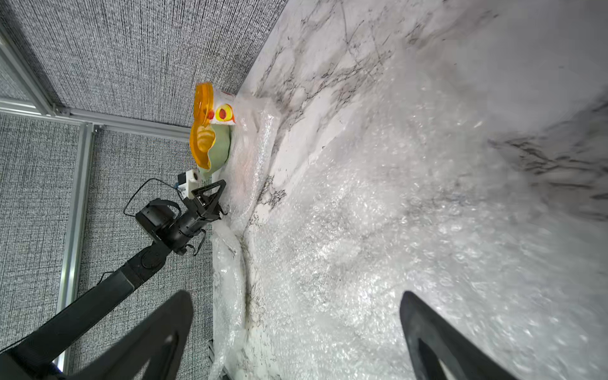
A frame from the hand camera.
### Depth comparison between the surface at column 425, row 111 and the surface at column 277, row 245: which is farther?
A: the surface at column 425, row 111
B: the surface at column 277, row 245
B: the surface at column 277, row 245

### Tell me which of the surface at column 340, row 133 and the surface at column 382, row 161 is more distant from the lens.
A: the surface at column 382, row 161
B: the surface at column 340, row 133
B: the surface at column 340, row 133

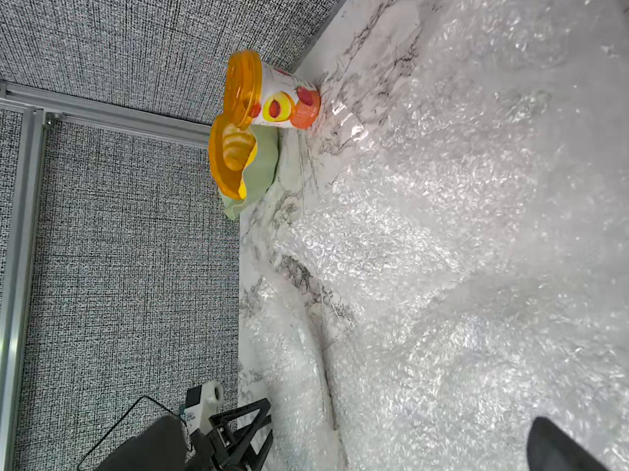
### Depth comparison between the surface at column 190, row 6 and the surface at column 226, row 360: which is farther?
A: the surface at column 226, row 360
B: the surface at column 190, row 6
A: the surface at column 226, row 360

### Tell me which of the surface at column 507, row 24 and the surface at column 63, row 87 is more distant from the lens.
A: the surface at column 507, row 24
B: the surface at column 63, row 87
B: the surface at column 63, row 87

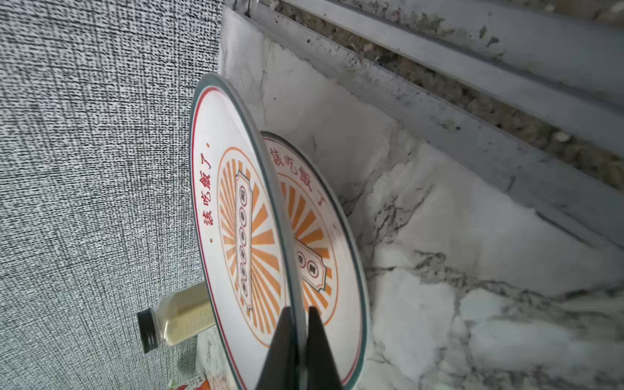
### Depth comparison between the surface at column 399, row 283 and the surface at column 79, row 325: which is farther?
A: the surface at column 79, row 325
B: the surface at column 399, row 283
A: the surface at column 79, row 325

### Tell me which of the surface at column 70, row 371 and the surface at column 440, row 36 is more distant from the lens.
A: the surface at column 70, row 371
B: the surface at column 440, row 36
A: the surface at column 70, row 371

